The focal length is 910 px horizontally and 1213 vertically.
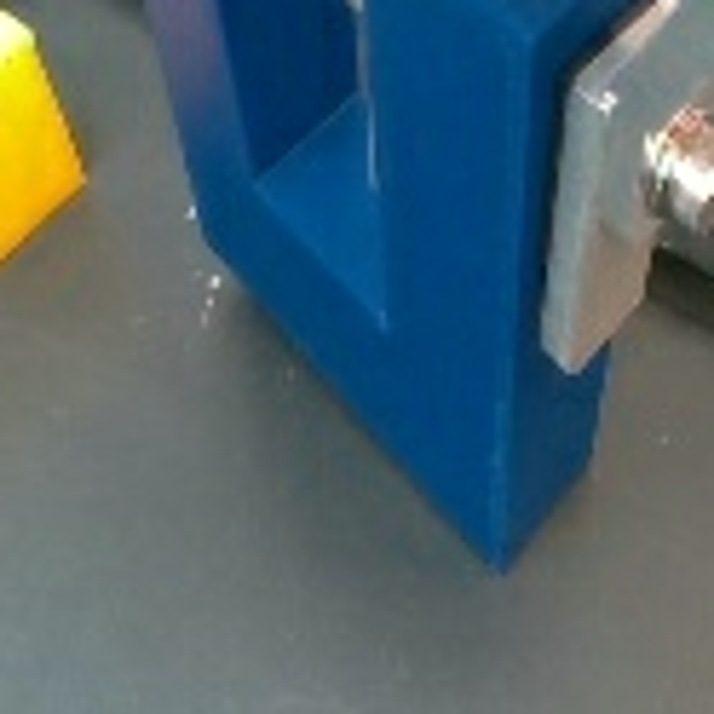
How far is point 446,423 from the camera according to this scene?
179 millimetres

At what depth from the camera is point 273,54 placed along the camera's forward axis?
0.636 ft

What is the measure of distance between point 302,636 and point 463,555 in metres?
0.035

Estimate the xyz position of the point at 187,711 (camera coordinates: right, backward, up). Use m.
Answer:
(-0.032, -0.175, -0.051)

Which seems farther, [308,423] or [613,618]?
[308,423]

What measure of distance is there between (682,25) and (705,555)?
92mm

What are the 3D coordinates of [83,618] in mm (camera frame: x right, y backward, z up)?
(-56, -189, -40)

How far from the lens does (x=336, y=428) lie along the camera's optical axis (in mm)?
205

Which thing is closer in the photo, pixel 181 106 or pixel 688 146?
pixel 688 146

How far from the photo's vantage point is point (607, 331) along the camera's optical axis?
151mm

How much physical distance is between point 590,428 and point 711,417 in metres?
0.028

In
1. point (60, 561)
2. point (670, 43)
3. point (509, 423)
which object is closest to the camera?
point (670, 43)

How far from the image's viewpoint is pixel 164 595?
189mm

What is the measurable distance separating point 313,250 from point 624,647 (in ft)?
0.292

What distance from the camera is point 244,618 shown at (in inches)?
7.23

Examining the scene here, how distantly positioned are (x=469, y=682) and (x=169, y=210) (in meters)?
0.133

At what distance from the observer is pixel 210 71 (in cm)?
19.5

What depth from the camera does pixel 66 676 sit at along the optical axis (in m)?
0.182

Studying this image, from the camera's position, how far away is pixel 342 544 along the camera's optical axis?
18.9cm

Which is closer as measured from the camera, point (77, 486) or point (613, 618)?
point (613, 618)

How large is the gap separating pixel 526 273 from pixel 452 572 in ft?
0.196

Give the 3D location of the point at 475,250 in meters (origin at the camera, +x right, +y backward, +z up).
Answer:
(0.019, -0.145, 0.013)

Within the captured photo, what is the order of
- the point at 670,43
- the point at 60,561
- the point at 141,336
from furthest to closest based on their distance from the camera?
1. the point at 141,336
2. the point at 60,561
3. the point at 670,43
